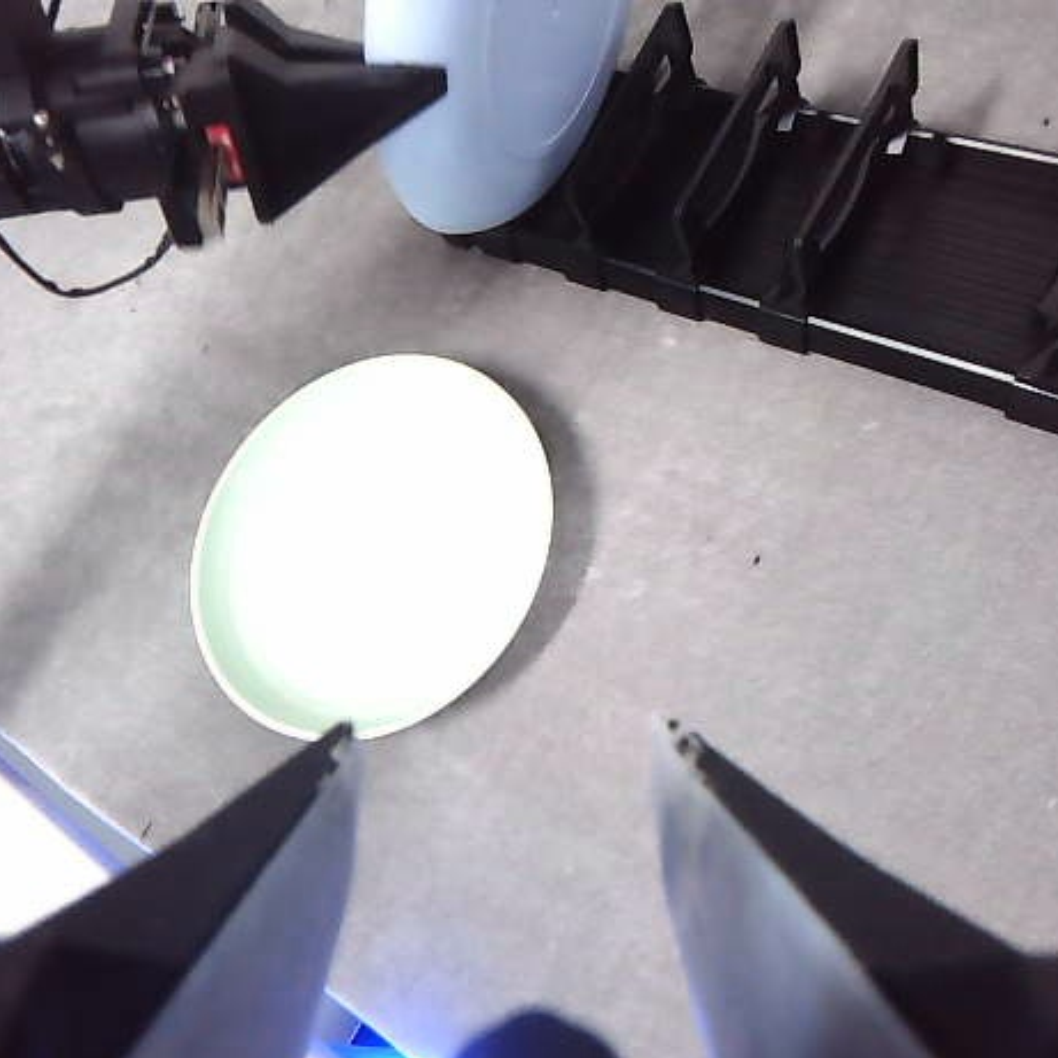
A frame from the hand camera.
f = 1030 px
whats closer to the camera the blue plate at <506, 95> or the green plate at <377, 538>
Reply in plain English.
Of the blue plate at <506, 95> and the green plate at <377, 538>, the one in front from the camera's view is the blue plate.
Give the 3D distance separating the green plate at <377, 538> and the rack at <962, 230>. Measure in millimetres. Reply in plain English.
A straight line from the green plate at <377, 538> to the rack at <962, 230> would be 310 millimetres long.
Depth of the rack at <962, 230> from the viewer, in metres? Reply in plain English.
The camera is separated from the rack at <962, 230> by 0.459 metres.
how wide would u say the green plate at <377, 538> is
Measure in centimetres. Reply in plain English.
For the green plate at <377, 538>, the width is 20.0 centimetres.
